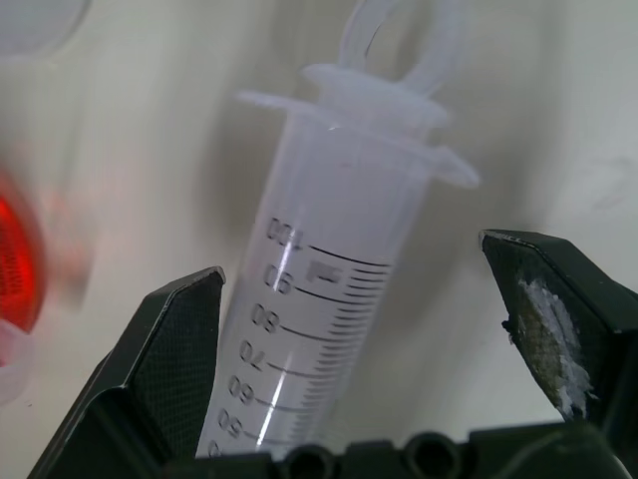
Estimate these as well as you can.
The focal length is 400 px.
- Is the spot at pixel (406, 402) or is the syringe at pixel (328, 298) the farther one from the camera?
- the spot at pixel (406, 402)
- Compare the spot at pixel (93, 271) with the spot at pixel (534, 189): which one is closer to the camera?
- the spot at pixel (534, 189)
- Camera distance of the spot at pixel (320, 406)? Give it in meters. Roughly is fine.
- ~0.09 meters
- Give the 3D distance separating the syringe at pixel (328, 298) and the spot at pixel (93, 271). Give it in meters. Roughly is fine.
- ~0.10 meters
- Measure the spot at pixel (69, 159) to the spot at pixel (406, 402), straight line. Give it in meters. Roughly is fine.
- ~0.14 meters
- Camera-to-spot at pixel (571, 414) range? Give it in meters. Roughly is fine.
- ~0.07 meters
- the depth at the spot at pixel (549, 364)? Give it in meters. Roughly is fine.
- ~0.07 meters
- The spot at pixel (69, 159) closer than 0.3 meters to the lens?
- yes
